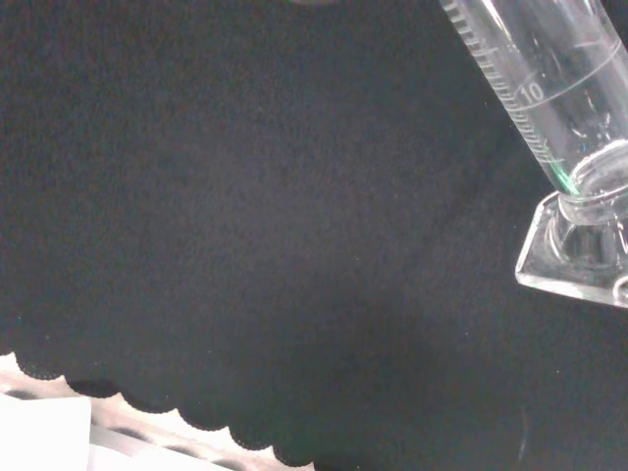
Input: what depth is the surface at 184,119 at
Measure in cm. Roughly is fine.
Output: 31
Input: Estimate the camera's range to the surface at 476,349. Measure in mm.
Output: 385
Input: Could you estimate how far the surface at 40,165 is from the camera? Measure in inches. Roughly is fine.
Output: 12
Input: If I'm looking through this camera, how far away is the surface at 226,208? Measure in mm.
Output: 329
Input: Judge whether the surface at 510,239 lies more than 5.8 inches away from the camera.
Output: Yes.
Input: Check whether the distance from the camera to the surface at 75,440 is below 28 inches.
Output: Yes.
